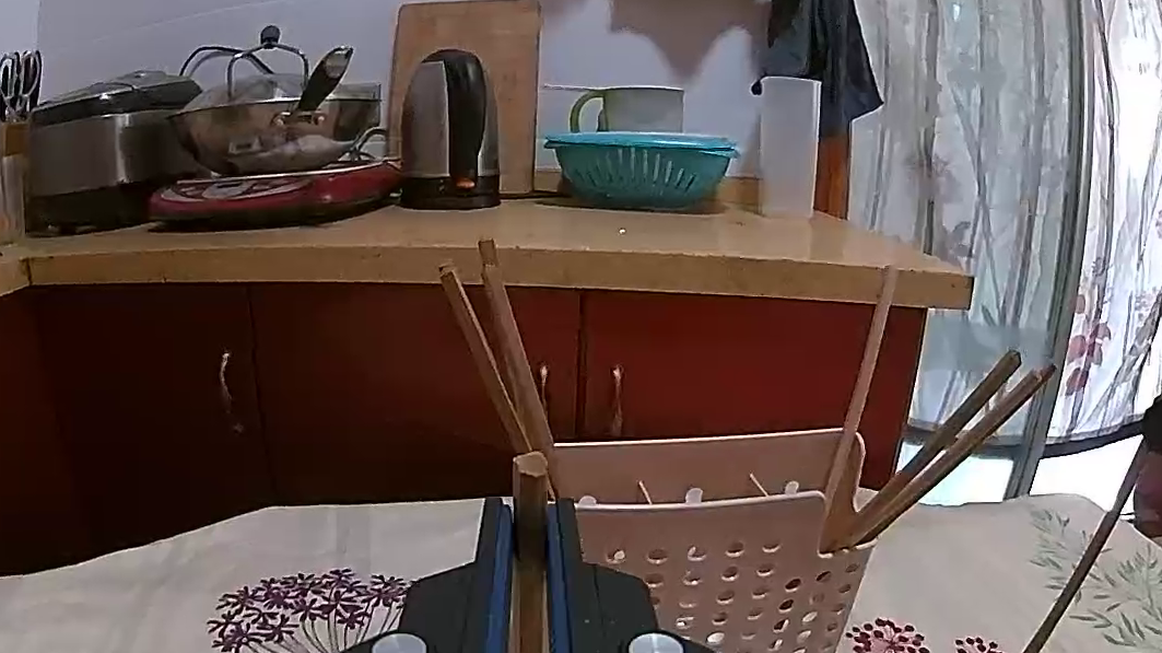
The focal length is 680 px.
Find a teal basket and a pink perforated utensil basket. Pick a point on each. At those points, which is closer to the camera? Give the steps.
Teal basket: at (612, 168), depth ~ 91.3 cm
Pink perforated utensil basket: at (739, 573), depth ~ 29.5 cm
Compare the depths: 29.5 < 91.3
Closer to the camera: pink perforated utensil basket
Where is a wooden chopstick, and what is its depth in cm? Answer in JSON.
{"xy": [885, 296], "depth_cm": 34.4}
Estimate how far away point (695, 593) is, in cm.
29.7
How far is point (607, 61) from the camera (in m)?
1.096
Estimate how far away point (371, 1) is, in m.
1.096
